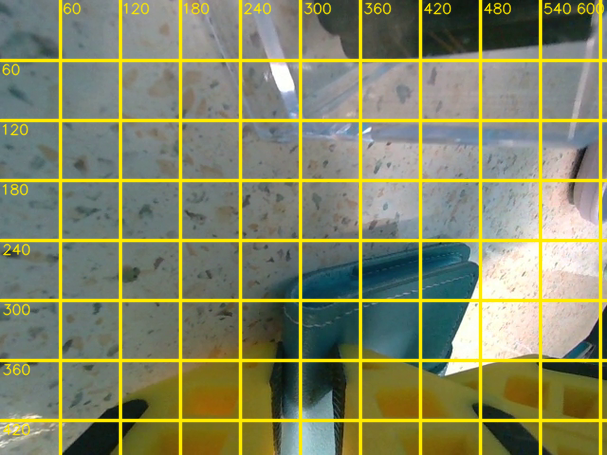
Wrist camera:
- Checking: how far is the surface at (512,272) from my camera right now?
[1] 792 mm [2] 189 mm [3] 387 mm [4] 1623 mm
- 2
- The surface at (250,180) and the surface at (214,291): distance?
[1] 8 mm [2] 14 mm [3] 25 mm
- 3
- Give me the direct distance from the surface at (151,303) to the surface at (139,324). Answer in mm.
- 5 mm
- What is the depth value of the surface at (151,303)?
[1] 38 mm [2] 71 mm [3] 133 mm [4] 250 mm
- 2
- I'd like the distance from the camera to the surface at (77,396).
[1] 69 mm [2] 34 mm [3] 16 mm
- 1
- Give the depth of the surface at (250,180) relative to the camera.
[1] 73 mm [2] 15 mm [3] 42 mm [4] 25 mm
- 1
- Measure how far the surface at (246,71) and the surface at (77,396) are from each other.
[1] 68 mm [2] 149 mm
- 1
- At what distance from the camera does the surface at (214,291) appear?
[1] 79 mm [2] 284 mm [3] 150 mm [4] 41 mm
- 1
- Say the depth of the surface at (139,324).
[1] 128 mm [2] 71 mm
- 2
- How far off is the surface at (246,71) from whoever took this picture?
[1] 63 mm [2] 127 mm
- 1
